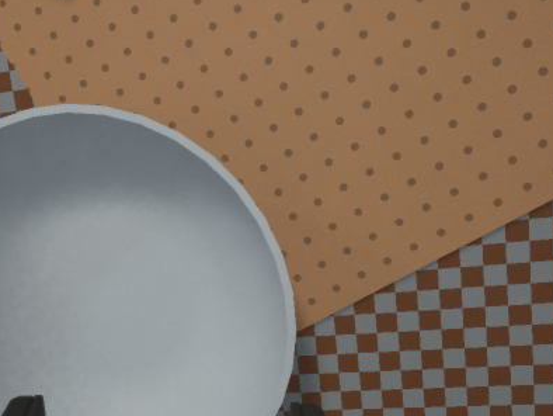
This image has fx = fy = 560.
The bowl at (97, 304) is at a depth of 23.4 centimetres.
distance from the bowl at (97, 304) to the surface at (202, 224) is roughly 6.2 centimetres
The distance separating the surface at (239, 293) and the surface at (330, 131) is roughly 7.3 centimetres.
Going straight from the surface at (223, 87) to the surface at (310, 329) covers 10.5 centimetres.
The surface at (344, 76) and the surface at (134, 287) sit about 12.1 centimetres from each other.
